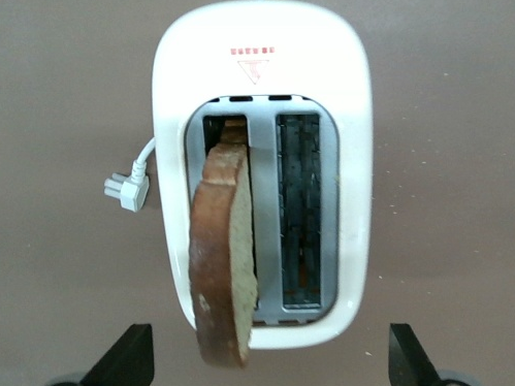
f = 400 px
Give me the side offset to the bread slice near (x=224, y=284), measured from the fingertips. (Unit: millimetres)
21 millimetres to the left
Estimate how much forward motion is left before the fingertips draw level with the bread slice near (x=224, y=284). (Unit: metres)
approx. 0.007 metres
